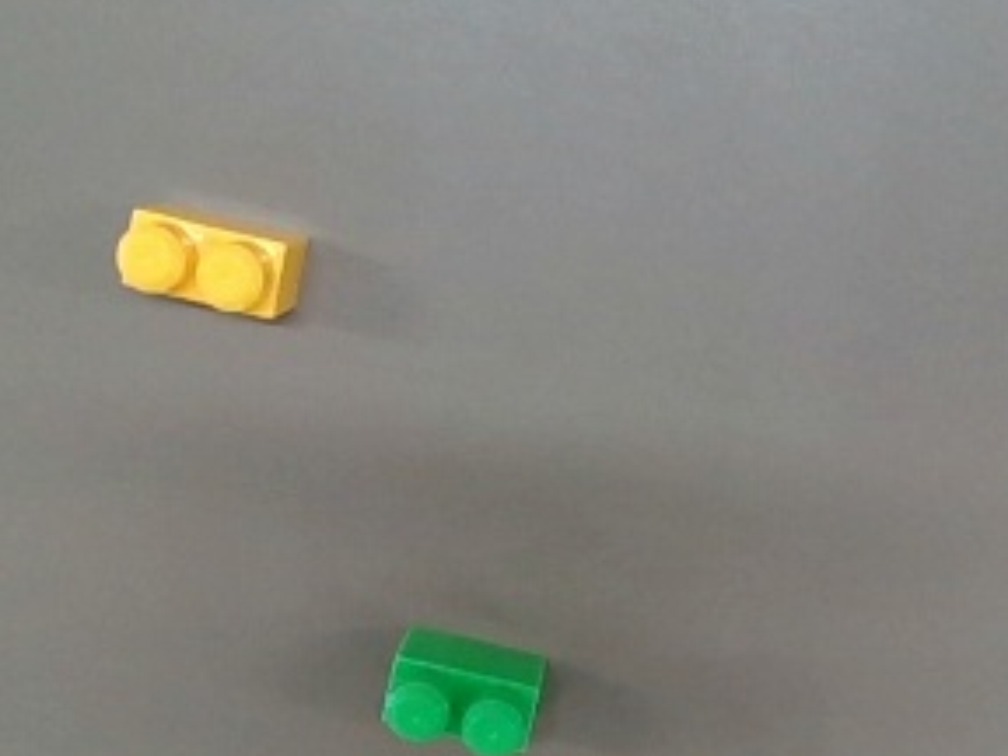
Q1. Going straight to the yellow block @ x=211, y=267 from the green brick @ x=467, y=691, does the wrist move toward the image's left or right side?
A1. Left.

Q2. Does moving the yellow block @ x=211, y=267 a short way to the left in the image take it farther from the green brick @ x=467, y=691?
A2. Yes.

